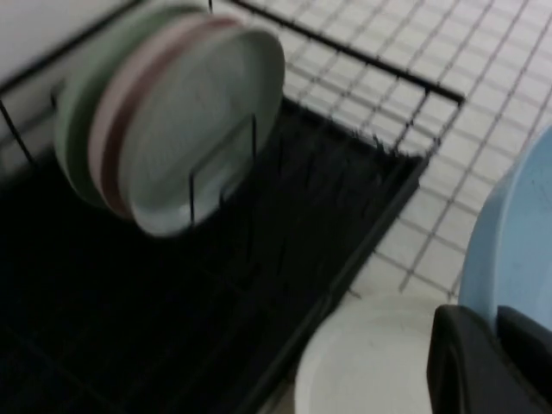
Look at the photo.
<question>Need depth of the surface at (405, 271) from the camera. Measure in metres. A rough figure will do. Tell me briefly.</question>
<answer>Its depth is about 0.49 metres.</answer>
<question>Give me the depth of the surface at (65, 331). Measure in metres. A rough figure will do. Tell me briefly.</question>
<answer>Roughly 0.44 metres.</answer>
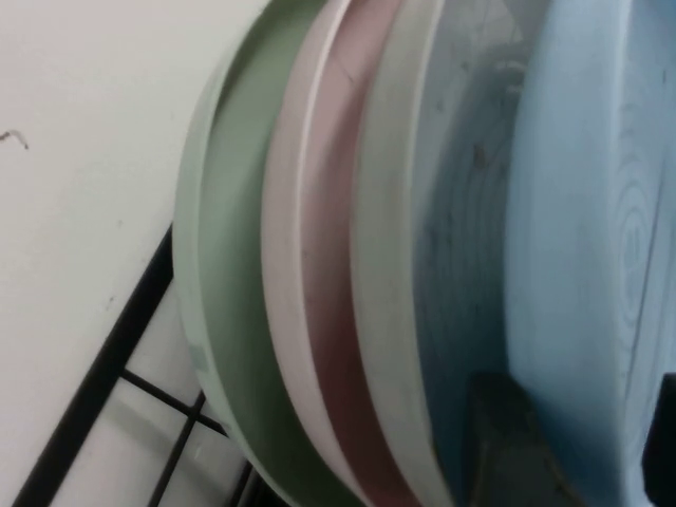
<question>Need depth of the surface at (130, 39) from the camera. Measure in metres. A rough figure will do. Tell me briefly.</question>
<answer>Its depth is about 0.26 metres.</answer>
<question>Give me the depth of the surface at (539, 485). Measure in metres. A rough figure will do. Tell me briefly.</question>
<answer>Roughly 0.08 metres.</answer>
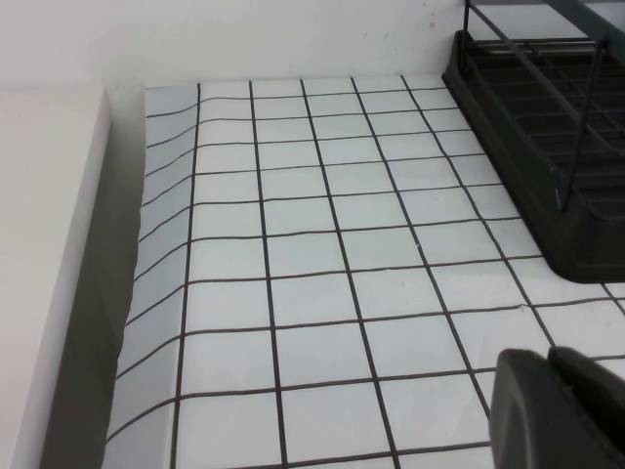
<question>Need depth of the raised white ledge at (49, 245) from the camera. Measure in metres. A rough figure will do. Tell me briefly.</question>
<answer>Its depth is about 0.41 metres.</answer>
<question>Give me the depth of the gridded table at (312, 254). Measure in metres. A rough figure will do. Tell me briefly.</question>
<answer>Roughly 0.40 metres.</answer>
